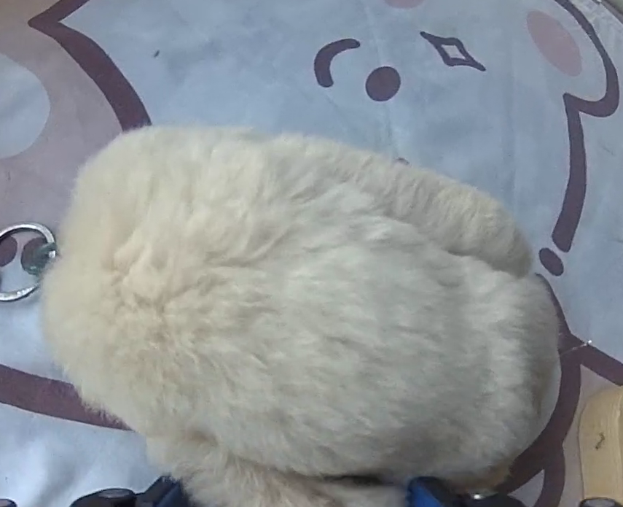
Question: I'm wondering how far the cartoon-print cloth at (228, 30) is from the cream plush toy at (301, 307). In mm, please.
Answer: 164 mm.

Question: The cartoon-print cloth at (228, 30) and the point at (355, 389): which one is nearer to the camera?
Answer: The point at (355, 389).

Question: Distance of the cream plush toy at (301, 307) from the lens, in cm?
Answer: 10.9 cm.

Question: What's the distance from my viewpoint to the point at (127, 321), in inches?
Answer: 4.3 in.

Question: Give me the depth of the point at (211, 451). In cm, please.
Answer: 11.5 cm.

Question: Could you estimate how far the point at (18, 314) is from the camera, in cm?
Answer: 15.5 cm.

